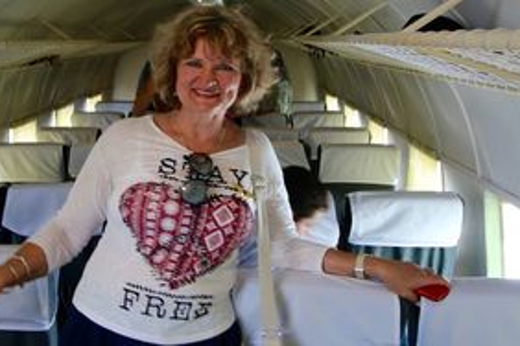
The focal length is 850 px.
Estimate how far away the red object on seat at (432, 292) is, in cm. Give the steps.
Opposite edges: (414, 291), (449, 293)
True span ≈ 10.2 cm
Span in pixels = √((449 − 414)² + (293 − 291)²) = 35 px
Depth = focal length × true span / span in pixels = 850 × 10.2 / 35 = 247.7 cm
